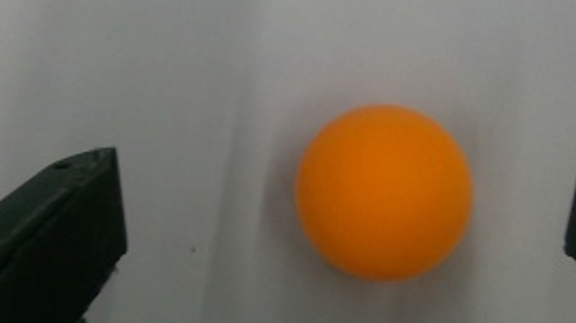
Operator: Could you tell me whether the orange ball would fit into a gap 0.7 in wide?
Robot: No
